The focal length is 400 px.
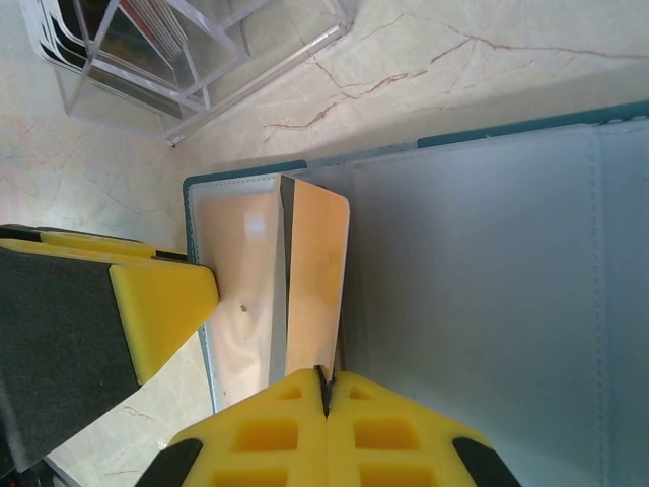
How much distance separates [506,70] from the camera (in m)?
0.09

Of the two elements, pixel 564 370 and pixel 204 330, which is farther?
pixel 204 330

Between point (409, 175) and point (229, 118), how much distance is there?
7.3 cm

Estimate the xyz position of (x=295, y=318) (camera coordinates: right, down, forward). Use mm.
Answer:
(-7, 21, 116)

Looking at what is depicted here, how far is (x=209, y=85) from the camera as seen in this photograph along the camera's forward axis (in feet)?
0.48

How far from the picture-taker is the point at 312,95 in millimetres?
121

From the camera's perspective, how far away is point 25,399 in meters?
0.10

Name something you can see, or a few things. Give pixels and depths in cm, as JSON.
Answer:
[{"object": "holder", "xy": [488, 294], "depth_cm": 9.9}, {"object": "yellow-tan credit card", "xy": [316, 278], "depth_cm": 10.8}]

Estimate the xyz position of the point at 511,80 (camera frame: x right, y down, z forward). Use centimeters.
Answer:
(4.3, -3.7, 8.9)

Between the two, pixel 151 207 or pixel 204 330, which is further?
pixel 151 207

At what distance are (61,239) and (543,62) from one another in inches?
6.17

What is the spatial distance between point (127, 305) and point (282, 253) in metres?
0.05

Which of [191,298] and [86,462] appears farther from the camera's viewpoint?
[86,462]

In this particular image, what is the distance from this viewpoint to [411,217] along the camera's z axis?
0.11 meters

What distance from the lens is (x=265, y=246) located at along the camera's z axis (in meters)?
0.13

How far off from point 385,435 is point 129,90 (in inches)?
4.55

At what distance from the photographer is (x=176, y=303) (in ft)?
0.41

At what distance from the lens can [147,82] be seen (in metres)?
0.11
